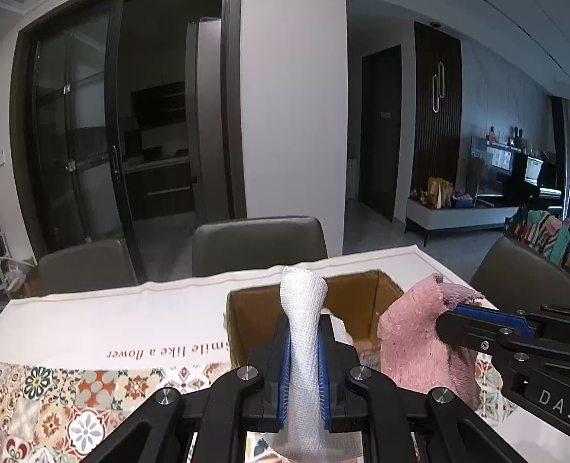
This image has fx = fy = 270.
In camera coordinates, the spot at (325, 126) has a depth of one hundred thirty-eight centimetres.
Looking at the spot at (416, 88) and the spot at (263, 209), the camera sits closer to the spot at (263, 209).
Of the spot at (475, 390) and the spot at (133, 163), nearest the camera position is the spot at (475, 390).
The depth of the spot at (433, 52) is one hundred ninety-one centimetres.
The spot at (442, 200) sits two hundred twenty-one centimetres from the camera.
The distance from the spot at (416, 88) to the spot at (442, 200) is one hundred fourteen centimetres.
